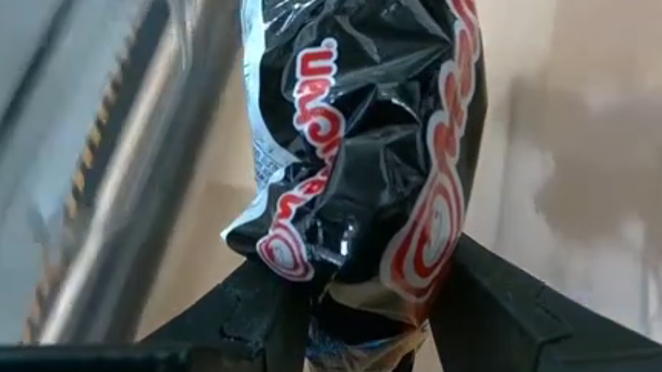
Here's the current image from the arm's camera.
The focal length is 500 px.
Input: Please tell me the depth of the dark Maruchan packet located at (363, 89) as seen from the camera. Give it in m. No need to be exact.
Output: 0.07 metres
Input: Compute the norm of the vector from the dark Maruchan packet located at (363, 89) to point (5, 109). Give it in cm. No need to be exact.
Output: 25 centimetres
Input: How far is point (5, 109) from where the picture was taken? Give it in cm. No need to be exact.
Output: 25 centimetres
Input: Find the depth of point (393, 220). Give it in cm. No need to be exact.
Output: 7 centimetres
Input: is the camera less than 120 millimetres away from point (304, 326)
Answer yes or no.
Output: yes
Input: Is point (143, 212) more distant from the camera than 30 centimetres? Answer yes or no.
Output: no
